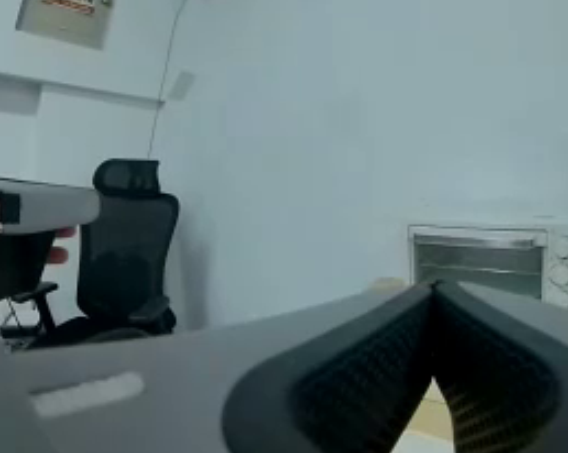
[INFO] distance from camera to point <320, 106>: 1.26 meters
[INFO] 3D dist point <293, 240> to point <192, 146>: 0.86 meters
[INFO] point <208, 210> z distance from camera: 1.85 meters
[INFO] measured depth of point <293, 240>: 1.44 meters
[INFO] distance from camera to point <300, 221>: 1.40 meters
[INFO] point <437, 53> depth value: 0.89 meters
